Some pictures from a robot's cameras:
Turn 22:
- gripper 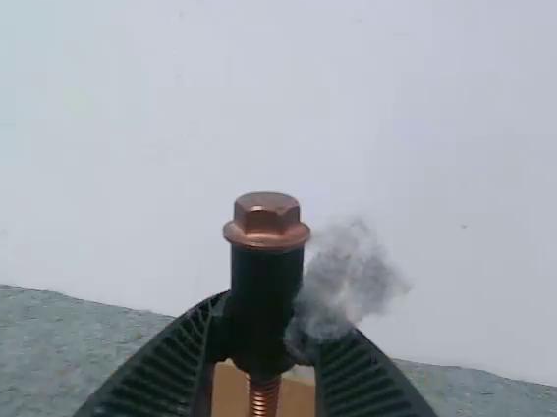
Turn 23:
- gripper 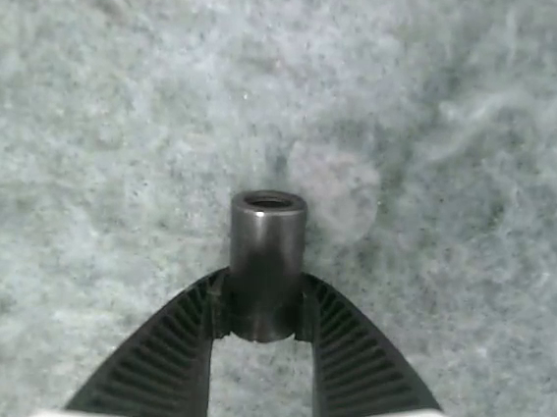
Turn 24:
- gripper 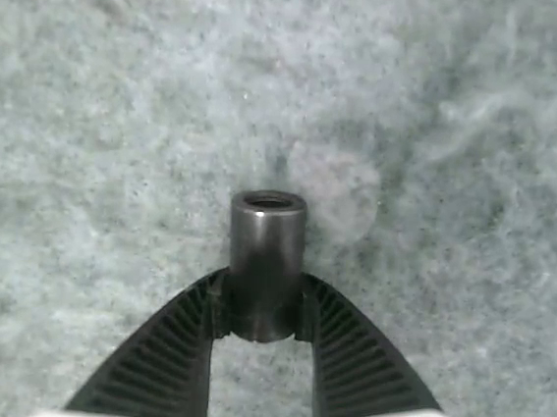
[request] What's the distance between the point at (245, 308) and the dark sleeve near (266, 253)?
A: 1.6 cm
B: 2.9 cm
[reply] A
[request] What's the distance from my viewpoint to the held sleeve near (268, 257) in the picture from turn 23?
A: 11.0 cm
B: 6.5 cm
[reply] A
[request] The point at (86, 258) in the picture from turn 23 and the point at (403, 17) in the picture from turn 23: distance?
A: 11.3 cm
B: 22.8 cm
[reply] A
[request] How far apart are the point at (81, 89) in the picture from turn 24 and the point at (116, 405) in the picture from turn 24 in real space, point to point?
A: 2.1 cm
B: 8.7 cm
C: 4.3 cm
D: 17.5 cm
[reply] B
